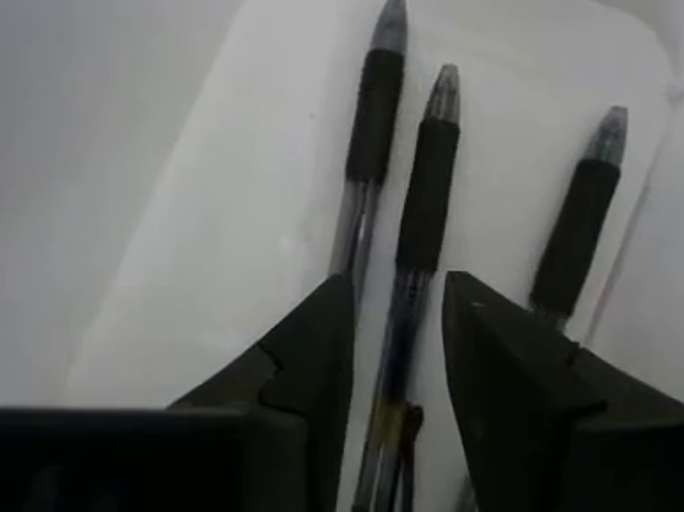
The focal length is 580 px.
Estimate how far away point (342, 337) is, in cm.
7.9
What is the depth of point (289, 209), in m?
0.159
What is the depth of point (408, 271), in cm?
14.8
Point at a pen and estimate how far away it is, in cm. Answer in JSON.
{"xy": [433, 172], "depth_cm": 14.8}
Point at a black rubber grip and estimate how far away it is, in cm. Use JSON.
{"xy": [381, 80], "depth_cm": 15.3}
